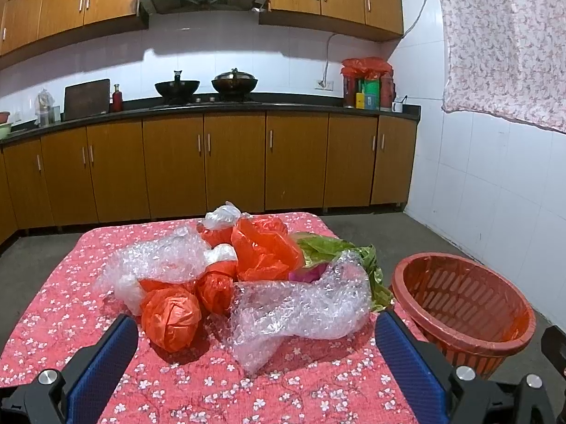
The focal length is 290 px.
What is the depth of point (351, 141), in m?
1.778
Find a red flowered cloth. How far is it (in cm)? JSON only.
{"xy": [211, 417], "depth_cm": 21.2}
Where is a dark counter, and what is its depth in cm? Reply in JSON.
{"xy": [211, 102], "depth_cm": 161.1}
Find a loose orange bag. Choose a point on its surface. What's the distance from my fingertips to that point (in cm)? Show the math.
Where the fingertips would meet: at (257, 307), depth ~ 13.1 cm
Loose orange bag: at (265, 251), depth ~ 28.8 cm
Ahead = object depth - fingertip depth = 28.8 - 13.1 = 15.7 cm
Right of the fingertips ~ 0.8 cm
Down from the fingertips ~ -1.6 cm
Distance = sqrt(ahead**2 + right**2 + down**2) = sqrt(15.7**2 + 0.8**2 + (-1.6)**2) = 15.8 cm
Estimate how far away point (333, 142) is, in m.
1.765
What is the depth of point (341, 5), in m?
1.517
